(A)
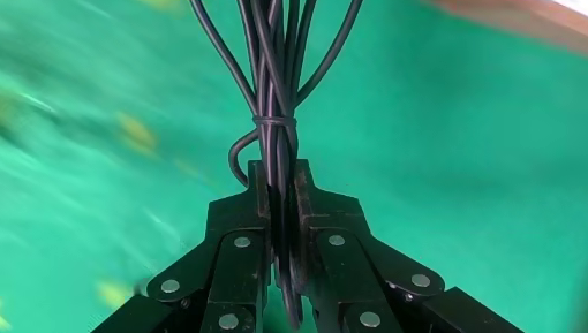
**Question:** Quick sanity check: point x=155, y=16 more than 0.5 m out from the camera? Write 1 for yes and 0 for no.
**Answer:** 0

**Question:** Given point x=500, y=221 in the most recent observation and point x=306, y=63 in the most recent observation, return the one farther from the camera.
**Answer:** Point x=500, y=221 in the most recent observation.

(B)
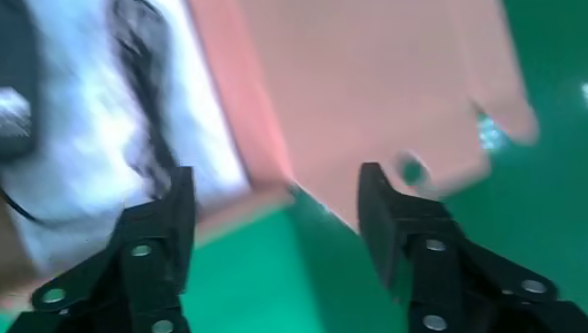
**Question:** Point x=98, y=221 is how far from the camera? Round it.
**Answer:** 0.31 m.

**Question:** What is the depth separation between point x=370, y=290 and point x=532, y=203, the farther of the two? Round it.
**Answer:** 0.09 m.

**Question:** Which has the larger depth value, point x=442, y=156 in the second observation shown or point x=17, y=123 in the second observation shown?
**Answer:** Point x=442, y=156 in the second observation shown.

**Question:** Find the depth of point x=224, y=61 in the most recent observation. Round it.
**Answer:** 0.35 m.

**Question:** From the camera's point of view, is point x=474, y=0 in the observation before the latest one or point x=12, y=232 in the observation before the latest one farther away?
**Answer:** Point x=474, y=0 in the observation before the latest one.

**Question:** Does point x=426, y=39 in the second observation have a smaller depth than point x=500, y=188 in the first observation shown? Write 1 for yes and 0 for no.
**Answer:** 0

